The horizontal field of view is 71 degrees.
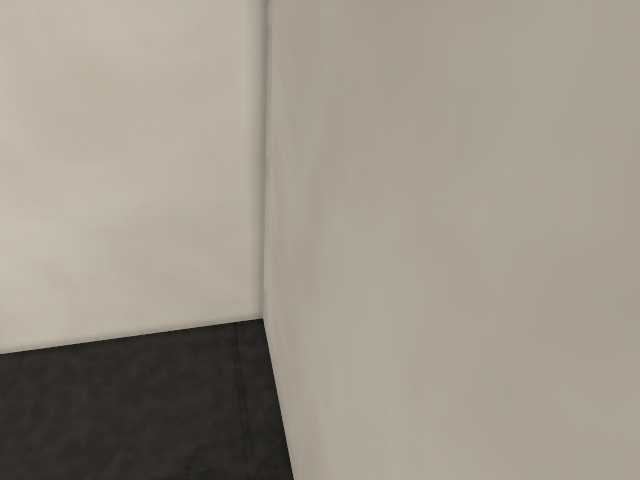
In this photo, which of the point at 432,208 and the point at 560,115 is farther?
the point at 432,208

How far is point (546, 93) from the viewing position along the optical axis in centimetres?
19.7

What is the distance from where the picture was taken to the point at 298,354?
0.878 m

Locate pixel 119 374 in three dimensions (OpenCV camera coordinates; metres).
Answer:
(-0.573, 0.385, 1.279)

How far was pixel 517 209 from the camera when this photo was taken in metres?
0.222

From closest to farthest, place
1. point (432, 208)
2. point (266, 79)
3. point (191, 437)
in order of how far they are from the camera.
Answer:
point (432, 208)
point (266, 79)
point (191, 437)

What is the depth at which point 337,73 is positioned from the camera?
0.477 m

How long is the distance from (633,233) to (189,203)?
3.402ft

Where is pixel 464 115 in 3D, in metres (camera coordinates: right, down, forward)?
(0.083, -0.072, 0.258)

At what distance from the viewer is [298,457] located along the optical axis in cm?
100.6

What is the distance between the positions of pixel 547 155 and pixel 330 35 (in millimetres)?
355

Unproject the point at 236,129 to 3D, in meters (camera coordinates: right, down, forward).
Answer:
(-0.186, -0.246, 0.998)

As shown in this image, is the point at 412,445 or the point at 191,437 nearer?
the point at 412,445

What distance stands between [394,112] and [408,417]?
9.94 inches

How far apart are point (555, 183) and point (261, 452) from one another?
1147mm

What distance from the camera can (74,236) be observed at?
3.554 ft

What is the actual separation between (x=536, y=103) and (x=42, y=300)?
4.323 feet

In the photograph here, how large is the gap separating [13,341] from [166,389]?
1.502 feet

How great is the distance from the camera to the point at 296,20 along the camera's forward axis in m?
0.633

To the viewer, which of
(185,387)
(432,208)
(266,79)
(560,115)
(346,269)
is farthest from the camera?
(185,387)

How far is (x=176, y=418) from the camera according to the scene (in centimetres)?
120.1

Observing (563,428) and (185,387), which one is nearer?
(563,428)

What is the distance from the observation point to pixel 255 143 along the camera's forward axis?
103.3 centimetres
